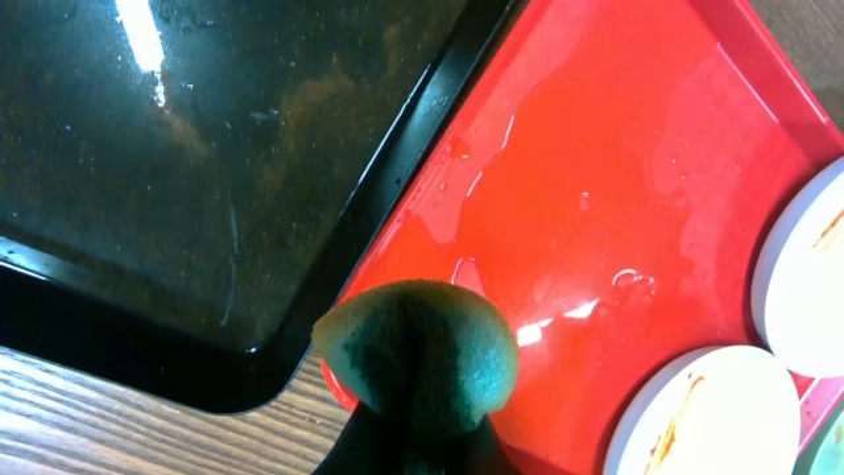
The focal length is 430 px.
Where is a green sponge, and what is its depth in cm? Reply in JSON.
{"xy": [414, 343], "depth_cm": 7.5}
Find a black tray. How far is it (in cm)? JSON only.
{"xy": [62, 325], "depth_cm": 16.8}
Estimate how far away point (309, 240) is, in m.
0.21
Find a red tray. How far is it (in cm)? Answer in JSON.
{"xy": [640, 136], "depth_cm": 25.0}
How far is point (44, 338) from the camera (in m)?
0.16
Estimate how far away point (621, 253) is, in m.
0.27
